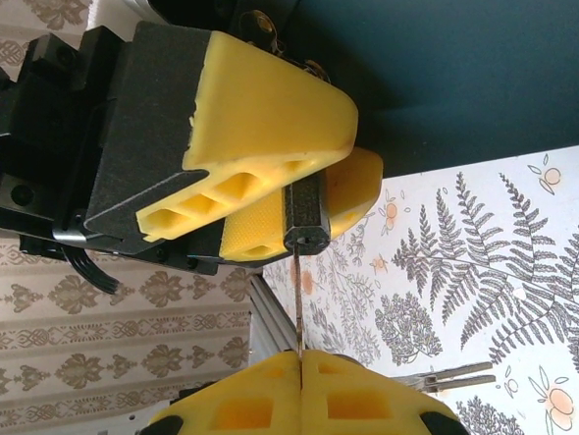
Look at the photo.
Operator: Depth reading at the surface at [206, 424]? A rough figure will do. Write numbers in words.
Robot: Sixty-one millimetres.
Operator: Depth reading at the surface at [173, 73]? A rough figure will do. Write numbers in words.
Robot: Ninety-four millimetres.
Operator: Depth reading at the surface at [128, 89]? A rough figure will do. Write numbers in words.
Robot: One hundred millimetres.
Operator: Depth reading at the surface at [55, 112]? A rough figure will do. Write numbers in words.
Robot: One hundred thirteen millimetres.
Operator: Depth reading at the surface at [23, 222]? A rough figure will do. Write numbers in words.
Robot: One hundred fourteen millimetres.
